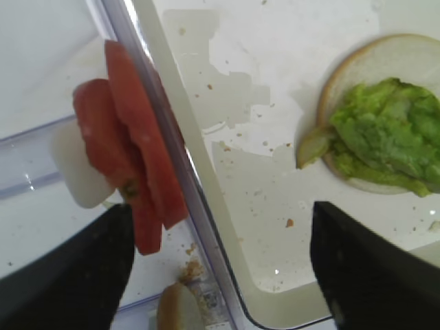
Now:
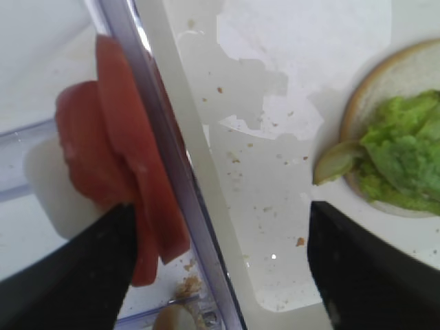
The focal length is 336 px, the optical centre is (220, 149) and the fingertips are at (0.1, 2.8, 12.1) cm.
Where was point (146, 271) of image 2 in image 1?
[151, 239]
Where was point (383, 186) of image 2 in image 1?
[355, 163]
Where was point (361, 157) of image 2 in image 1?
[334, 139]
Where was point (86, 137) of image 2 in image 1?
[99, 118]
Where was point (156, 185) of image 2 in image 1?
[157, 154]
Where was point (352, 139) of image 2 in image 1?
[326, 123]
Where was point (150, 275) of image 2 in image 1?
[155, 243]
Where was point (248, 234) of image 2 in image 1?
[242, 218]
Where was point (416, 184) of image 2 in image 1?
[380, 155]
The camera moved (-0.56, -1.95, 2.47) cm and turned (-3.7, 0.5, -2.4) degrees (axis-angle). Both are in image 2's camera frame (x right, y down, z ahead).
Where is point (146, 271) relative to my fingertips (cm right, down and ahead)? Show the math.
Match in image 1: (151, 239)
Lens distortion: small
Corrected for the turn = (151, 239) rotated by (3.7, -0.5, 2.4) degrees = (146, 213)
Parallax in y = 213 − 271 = -58 px
Pixels from centre = 213 − 149 = 64 px
Depth = (focal length × move down − pixels from centre × move ahead) / parallax = (336 × (-1.95) − 64 × 2.47) / (-58) = (-655.2 − 158.08) / (-58) = -813.28 / (-58) = 14.0 cm
Right of the camera = (x − centre x) × depth / focal length = (146 − 220) × 14.0 / 336 = -3.1 cm
Down from the camera = (y − centre y) × depth / focal length = (271 − 149) × 14.0 / 336 = 5.1 cm
From the fingertips = (right, down, depth) − fingertips = (-3.1, 5.1, 14.0) − (0.1, 2.8, 12.1) = (-3.2, 2.3, 1.9) cm
If I closed now, would that point be between the fingertips? no
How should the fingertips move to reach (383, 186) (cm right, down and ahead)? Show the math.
Match in image 1: (355, 163)
Lens distortion: small
Corrected for the turn = (355, 163) rotated by (3.7, -0.5, 2.4) degrees = (351, 147)
Parallax in y = 147 − 186 = -39 px
Pixels from centre = 147 − 149 = -2 px
Depth = (focal length × move down − pixels from centre × move ahead) / parallax = (336 × (-1.95) − (-2) × 2.47) / (-39) = (-655.2 − (-4.94)) / (-39) = -650.26 / (-39) = 16.7 cm
Right of the camera = (x − centre x) × depth / focal length = (383 − 220) × 16.7 / 336 = 8.1 cm
Down from the camera = (y − centre y) × depth / focal length = (186 − 149) × 16.7 / 336 = 1.8 cm
From the fingertips = (right, down, depth) − fingertips = (8.1, 1.8, 16.7) − (0.1, 2.8, 12.1) = (8.0, -1.0, 4.6) cm
If I closed now, would that point be between the fingertips? no
